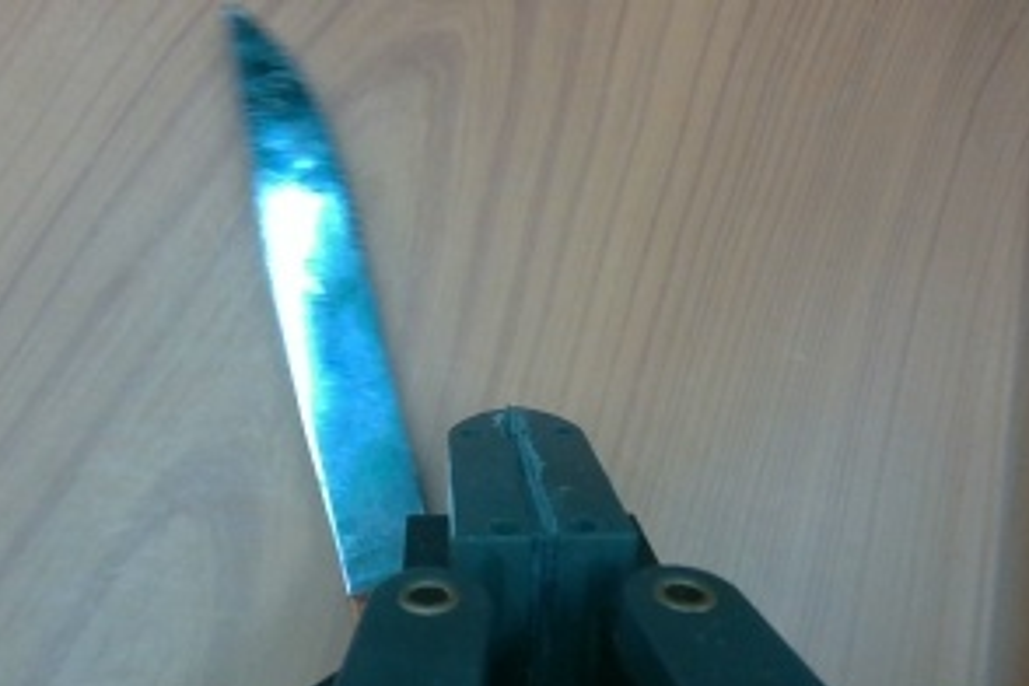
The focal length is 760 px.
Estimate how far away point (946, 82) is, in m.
0.154
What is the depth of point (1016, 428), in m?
0.128
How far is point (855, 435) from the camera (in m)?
0.126
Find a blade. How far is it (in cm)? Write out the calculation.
Pixel: (306, 218)
Edge pixels: (278, 307), (370, 285)
Apparent size = sqrt((370 - 278)**2 + (307 - 285)**2) = 95 px
Actual size ~ 1.6 cm
Depth = focal length * actual size / apparent size = 760 * 1.6 / 95 = 12.8 cm
